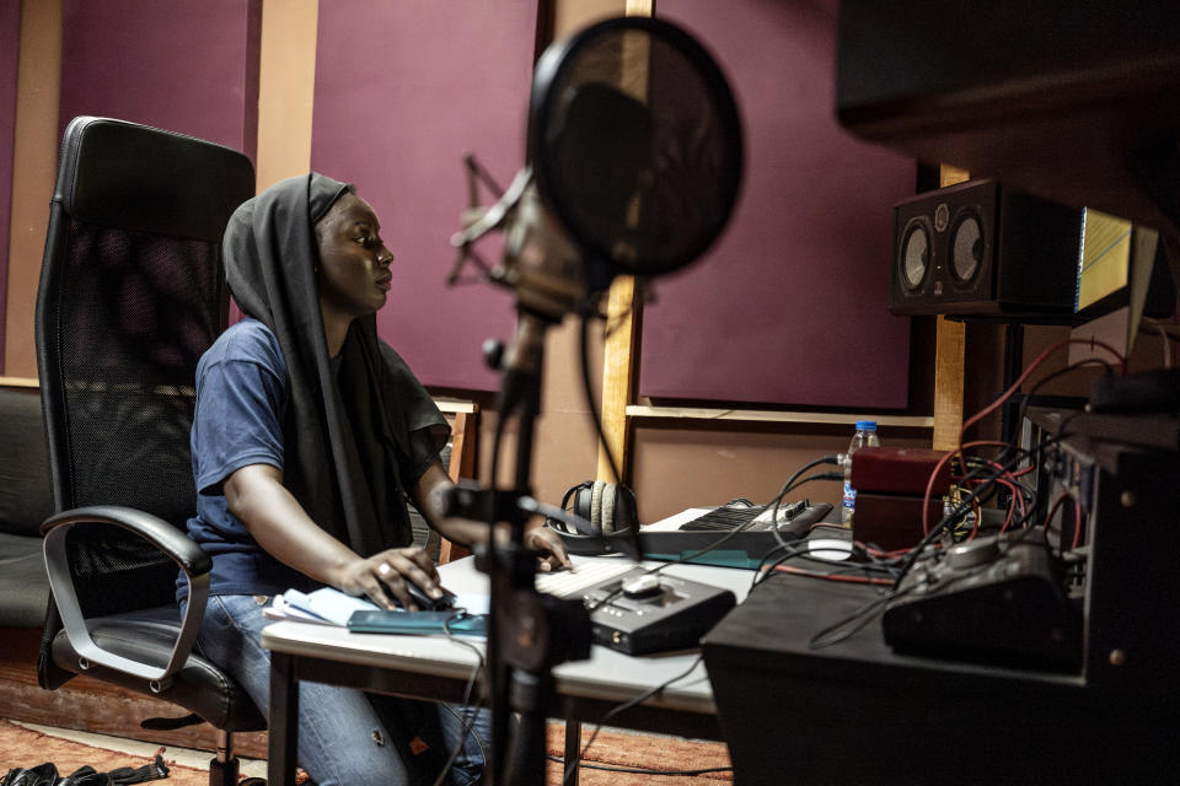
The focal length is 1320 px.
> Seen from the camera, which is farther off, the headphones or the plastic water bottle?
The plastic water bottle
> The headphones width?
0.15 metres
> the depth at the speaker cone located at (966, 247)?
2.53 metres
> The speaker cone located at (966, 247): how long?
0.14 metres
